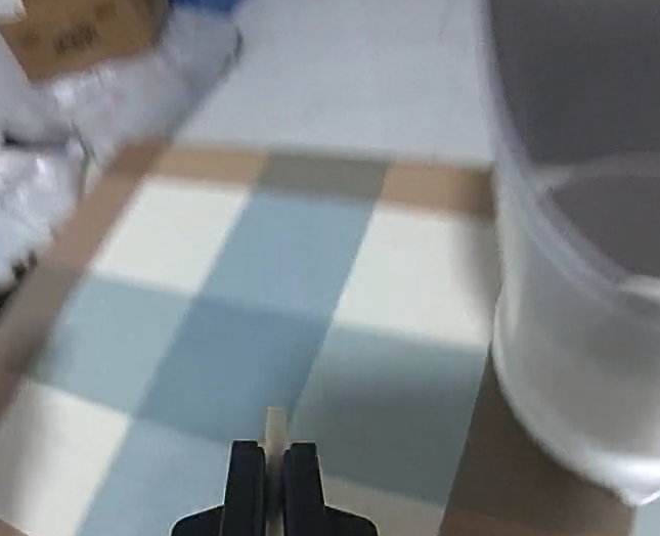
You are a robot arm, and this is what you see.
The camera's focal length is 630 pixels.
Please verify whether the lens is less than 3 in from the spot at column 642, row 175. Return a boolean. False
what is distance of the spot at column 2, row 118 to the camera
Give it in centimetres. About 99.8 cm.
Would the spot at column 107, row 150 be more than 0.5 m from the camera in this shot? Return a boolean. True
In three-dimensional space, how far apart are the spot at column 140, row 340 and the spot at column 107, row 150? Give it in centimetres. About 73.7 cm.
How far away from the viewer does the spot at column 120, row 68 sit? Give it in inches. About 39.0 in.
